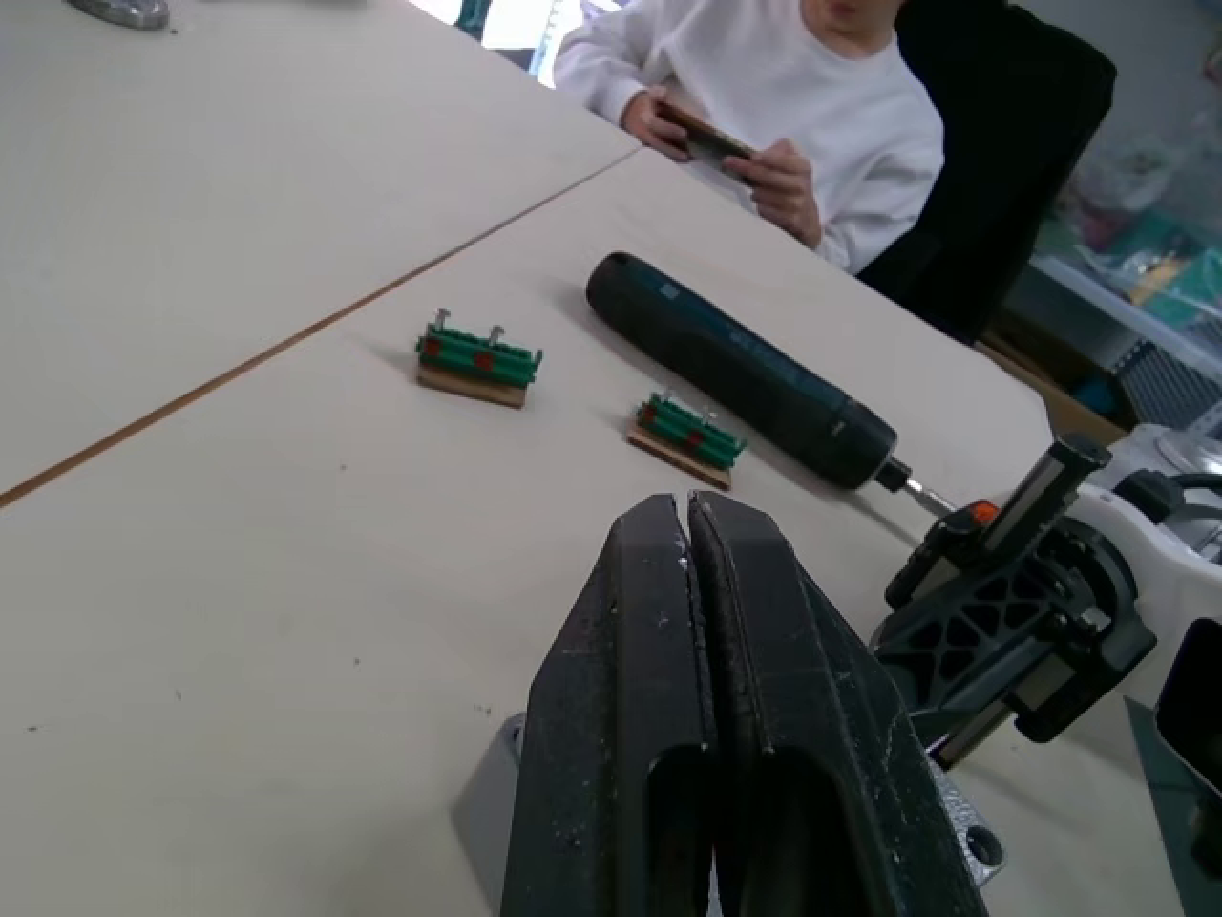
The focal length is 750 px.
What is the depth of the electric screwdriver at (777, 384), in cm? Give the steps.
Real span ≈ 3.7 cm
Edges: (750, 425), (793, 361)
Span in pixels = √((793 - 750)² + (425 - 361)²) = 77 px
Distance = focal length · real span / span in pixels = 750 · 3.7 / 77 = 36.0 cm
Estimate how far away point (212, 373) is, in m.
0.24
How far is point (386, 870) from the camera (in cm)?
16.4
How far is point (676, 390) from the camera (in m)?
0.36
